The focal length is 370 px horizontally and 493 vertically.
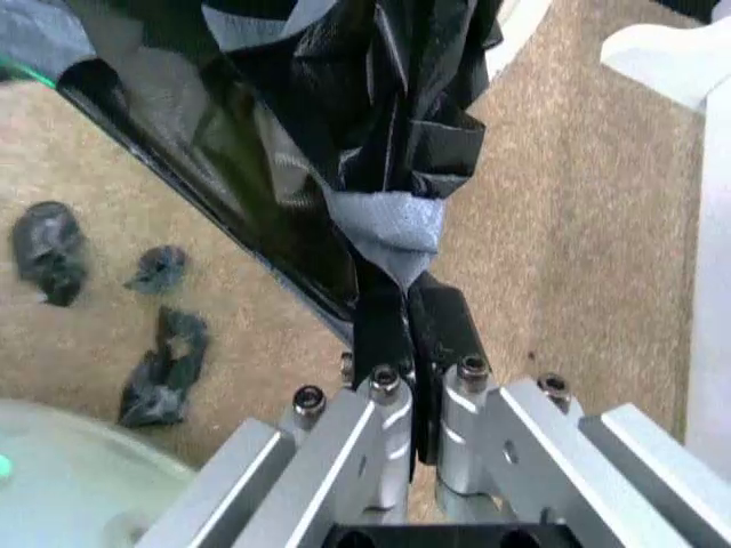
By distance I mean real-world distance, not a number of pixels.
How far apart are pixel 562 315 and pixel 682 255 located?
17.1 cm

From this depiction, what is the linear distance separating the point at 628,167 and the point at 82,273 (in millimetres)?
627

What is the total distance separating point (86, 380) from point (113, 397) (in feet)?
0.096

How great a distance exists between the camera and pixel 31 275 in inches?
14.22

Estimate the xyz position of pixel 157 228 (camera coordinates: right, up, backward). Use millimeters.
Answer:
(-212, 37, -381)

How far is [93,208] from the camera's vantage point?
37.8 centimetres

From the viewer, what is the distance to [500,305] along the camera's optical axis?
41.0 cm

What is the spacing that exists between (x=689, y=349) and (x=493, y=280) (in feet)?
0.737

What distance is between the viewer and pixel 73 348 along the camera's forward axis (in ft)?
1.166

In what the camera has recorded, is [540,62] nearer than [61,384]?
No

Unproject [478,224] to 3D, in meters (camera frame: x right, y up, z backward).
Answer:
(0.133, 0.045, -0.425)

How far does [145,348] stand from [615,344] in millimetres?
499

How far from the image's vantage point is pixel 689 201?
45.6 cm

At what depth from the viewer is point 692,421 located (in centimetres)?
37.7

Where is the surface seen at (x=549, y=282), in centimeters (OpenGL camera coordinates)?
(21.3, -0.5, -42.0)

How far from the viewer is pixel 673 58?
454mm

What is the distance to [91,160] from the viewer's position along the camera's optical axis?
1.269 feet

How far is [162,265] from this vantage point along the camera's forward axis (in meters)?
0.374

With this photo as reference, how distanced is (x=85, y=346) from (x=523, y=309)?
453mm
